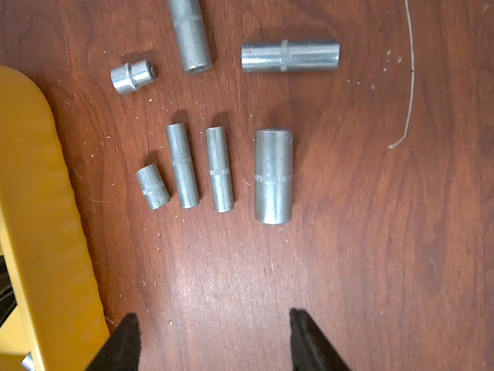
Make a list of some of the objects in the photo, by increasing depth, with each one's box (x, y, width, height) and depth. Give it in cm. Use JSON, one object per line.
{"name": "silver metal socket", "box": [241, 40, 100, 33], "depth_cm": 15.0}
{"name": "silver metal socket", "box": [254, 129, 39, 96], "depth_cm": 15.2}
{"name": "silver metal socket", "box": [204, 127, 29, 86], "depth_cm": 17.1}
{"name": "silver metal socket", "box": [110, 60, 47, 35], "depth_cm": 17.4}
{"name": "silver metal socket", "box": [166, 123, 33, 86], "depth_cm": 17.6}
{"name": "silver metal socket", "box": [136, 163, 34, 47], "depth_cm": 18.1}

